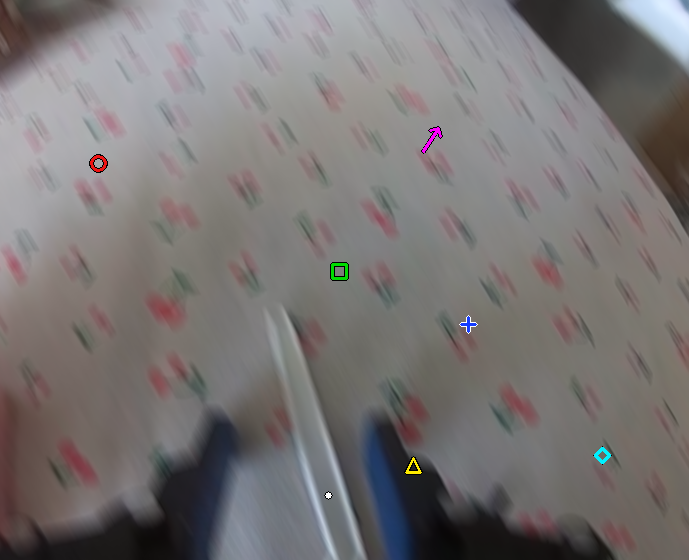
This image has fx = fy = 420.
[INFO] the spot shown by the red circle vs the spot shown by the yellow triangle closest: spot shown by the yellow triangle
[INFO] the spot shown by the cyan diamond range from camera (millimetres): 130
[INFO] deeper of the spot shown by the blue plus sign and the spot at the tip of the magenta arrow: spot at the tip of the magenta arrow
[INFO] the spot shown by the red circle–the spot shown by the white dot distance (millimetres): 162
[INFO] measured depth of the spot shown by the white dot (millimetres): 111
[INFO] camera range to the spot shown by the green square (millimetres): 150
